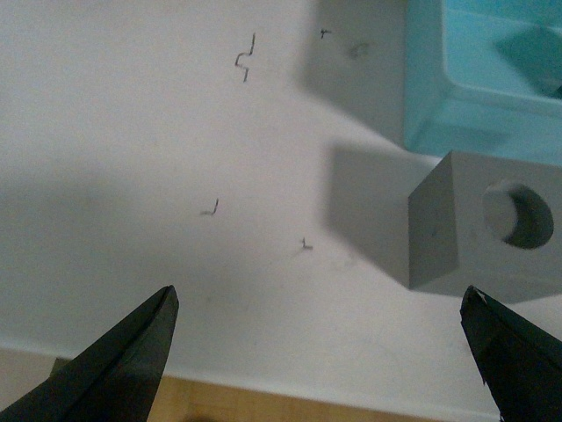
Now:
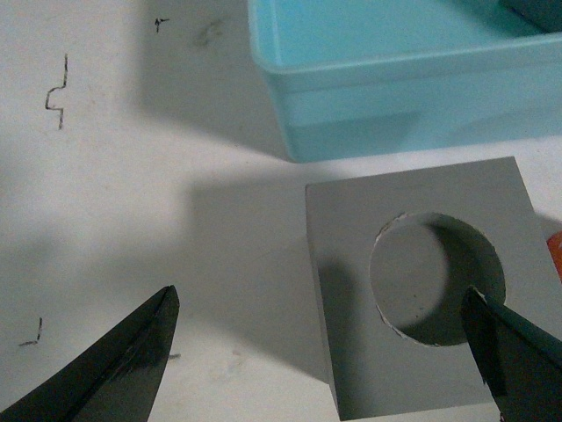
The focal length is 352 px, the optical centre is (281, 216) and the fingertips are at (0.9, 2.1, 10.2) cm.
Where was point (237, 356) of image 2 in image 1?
[351, 258]
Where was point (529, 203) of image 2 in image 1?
out of view
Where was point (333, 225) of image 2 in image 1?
[463, 175]
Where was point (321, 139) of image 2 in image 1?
[443, 135]
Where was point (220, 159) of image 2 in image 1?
[356, 134]
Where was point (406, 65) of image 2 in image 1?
[521, 101]
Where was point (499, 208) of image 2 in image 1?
[555, 191]
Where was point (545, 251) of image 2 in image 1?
out of view
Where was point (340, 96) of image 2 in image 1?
[475, 109]
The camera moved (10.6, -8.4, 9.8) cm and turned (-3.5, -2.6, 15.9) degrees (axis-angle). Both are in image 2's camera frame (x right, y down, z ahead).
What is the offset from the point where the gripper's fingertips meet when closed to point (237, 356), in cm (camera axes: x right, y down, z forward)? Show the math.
Match in image 1: (351, 258)
Lens distortion: small
With the camera's turn undone = (351, 258) rotated by (3.5, 2.6, -15.9) degrees = (373, 214)
Parallax in y = 214 - 356 = -142 px
Pixels from centre = 214 - 216 = -2 px
Depth = (focal length * move down - pixels from centre * move ahead) / parallax = (352 * (-8.4) - (-2) * 9.8) / (-142) = (-2956.8 - (-19.6)) / (-142) = -2937.2 / (-142) = 20.7 cm
Right of the camera = (x - centre x) * depth / focal length = (237 - 281) * 20.7 / 352 = -2.6 cm
Down from the camera = (y - centre y) * depth / focal length = (356 - 216) * 20.7 / 352 = 8.2 cm
From the fingertips = (right, down, depth) - fingertips = (-2.6, 8.2, 20.7) - (0.9, 2.1, 10.2) = (-3.5, 6.1, 10.5) cm
Between the fingers? no
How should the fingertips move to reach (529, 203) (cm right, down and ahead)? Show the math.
Match in image 1: out of view, so can't triangulate
Estimated depth ≈ 13.8 cm
Right of the camera ≈ 9.9 cm
Down from the camera ≈ -0.5 cm
From the fingertips = (right, down, depth) - fingertips = (9.9, -0.5, 13.8) - (0.9, 2.1, 10.2) = (9.0, -2.6, 3.6) cm
Between the fingers? no
